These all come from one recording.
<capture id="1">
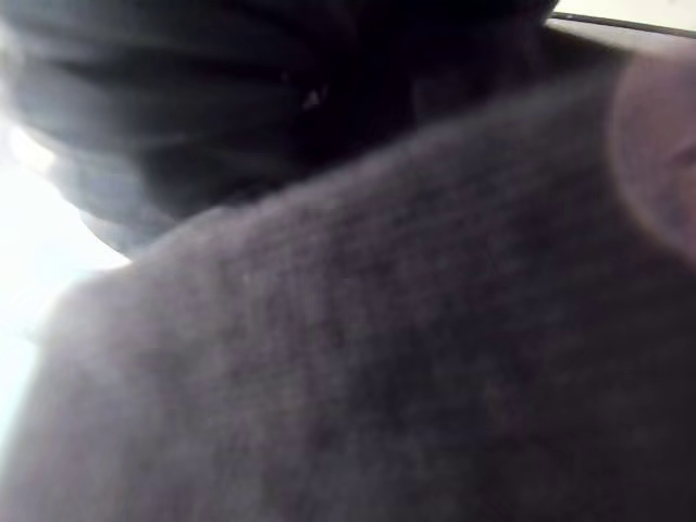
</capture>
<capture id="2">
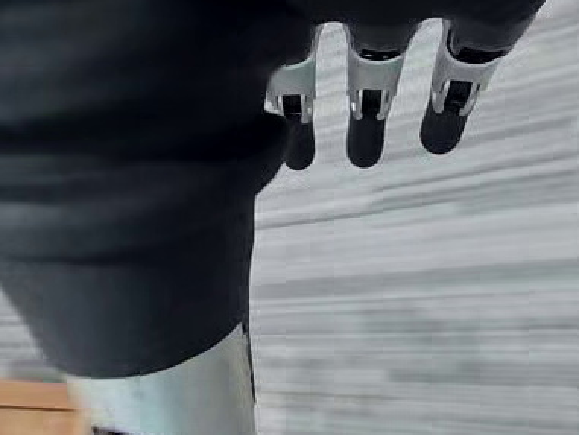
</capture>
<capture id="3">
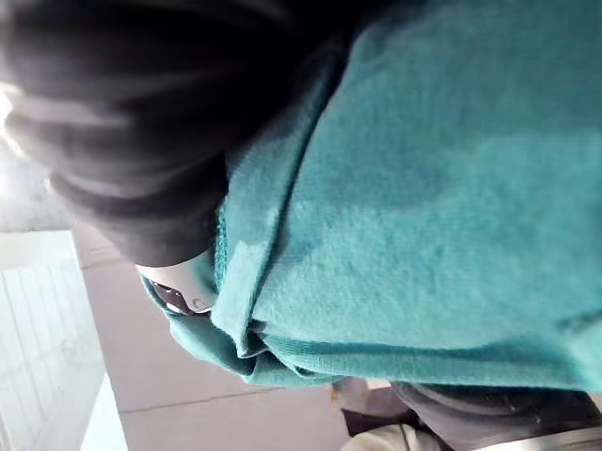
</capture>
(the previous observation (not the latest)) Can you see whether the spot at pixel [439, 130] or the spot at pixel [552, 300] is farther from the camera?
the spot at pixel [552, 300]

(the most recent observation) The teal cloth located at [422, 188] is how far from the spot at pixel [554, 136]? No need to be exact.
3 cm

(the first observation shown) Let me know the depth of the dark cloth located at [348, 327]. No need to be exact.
4 cm

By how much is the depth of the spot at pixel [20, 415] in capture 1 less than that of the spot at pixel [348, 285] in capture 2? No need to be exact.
62 cm

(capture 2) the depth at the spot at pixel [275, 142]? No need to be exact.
6 cm

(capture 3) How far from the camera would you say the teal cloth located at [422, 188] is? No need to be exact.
5 cm

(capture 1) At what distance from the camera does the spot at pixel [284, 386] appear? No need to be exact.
4 cm

